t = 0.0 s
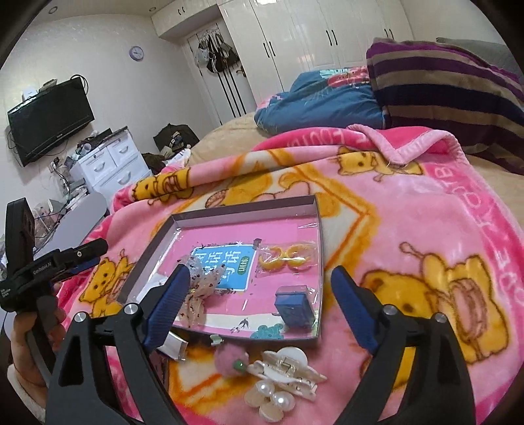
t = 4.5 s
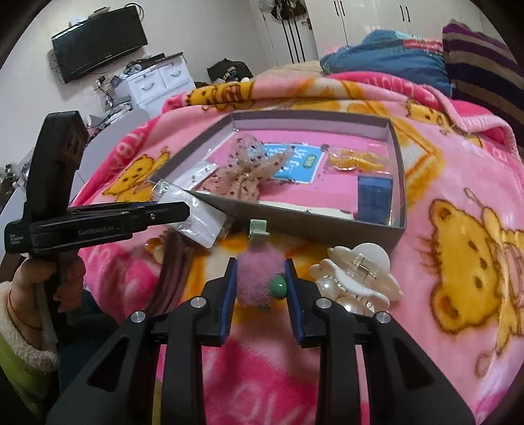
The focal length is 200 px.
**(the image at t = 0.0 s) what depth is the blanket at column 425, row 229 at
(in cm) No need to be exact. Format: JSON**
{"value_cm": 22}

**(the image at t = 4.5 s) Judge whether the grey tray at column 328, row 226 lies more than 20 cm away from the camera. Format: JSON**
{"value": false}

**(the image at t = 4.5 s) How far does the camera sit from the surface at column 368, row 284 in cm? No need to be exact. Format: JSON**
{"value_cm": 11}

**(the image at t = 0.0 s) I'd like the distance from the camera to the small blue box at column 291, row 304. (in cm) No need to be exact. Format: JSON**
{"value_cm": 18}

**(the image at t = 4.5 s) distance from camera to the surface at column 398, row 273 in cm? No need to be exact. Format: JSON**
{"value_cm": 13}

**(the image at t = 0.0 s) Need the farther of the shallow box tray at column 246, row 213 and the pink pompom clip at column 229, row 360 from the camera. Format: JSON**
{"value": "shallow box tray"}

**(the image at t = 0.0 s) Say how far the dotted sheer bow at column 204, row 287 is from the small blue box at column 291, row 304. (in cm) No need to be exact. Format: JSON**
{"value_cm": 12}

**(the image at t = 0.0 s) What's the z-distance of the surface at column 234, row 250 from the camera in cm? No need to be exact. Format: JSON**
{"value_cm": 32}

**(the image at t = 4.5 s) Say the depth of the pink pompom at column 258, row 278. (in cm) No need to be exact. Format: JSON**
{"value_cm": 10}

